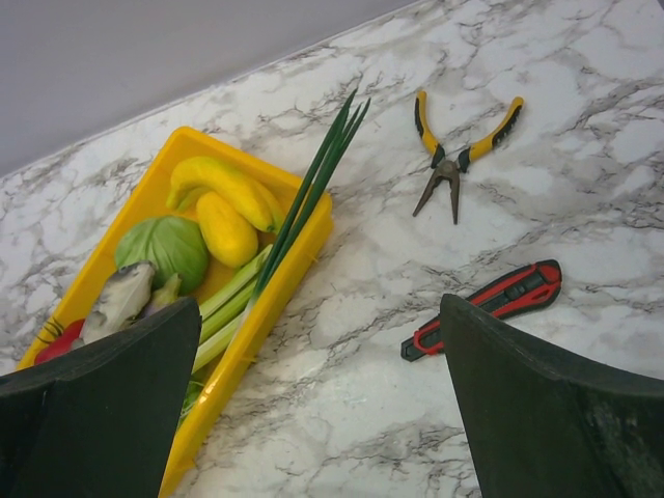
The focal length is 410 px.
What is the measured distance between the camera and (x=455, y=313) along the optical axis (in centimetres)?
12.7

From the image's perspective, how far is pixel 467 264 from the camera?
0.40 meters

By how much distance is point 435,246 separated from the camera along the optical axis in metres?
0.42

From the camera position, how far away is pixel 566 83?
42.2 centimetres

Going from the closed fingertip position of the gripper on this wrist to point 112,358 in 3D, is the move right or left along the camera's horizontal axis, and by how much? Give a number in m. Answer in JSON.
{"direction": "left", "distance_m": 0.043}

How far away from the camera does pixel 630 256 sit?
0.35 meters

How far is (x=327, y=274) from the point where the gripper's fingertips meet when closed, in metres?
0.30

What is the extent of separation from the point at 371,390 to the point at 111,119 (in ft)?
1.90

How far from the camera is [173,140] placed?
0.50 meters

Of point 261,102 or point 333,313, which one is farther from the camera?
point 261,102

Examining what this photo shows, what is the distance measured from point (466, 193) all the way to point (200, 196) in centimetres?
30.1

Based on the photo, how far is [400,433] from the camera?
373 millimetres

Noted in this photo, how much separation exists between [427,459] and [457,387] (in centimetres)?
27.6

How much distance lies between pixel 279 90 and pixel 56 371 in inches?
20.93

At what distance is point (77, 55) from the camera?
0.53 metres

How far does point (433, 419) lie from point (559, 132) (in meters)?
0.31

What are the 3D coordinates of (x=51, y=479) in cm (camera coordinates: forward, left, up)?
(7.1, 5.0, -4.1)

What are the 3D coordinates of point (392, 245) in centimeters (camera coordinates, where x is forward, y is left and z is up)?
(43.1, -6.1, 0.6)

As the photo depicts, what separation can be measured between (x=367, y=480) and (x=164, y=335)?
0.33 meters

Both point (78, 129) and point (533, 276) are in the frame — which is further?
point (78, 129)

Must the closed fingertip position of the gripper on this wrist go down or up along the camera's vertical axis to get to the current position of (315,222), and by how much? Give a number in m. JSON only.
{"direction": "up", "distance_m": 0.048}

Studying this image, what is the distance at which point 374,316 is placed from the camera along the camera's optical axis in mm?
415

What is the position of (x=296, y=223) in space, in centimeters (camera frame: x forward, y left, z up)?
(40.3, 3.8, 2.7)

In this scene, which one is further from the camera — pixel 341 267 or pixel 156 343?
pixel 341 267

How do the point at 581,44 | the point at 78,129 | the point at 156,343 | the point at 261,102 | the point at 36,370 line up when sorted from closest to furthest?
1. the point at 36,370
2. the point at 156,343
3. the point at 581,44
4. the point at 261,102
5. the point at 78,129

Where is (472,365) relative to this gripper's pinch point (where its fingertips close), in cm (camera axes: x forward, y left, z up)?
(-3.7, -4.4, -1.2)

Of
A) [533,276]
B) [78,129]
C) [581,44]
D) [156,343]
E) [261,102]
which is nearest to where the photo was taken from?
[156,343]
